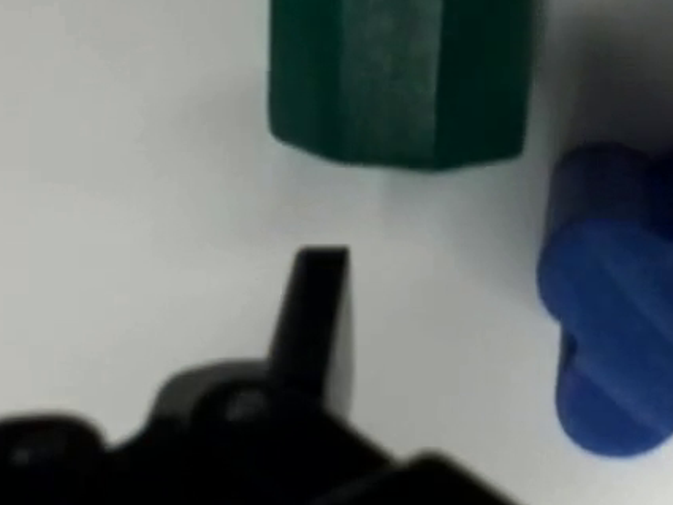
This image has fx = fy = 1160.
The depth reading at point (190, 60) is 0.193 m.
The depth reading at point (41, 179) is 0.207 m.
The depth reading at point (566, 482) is 0.212 m.
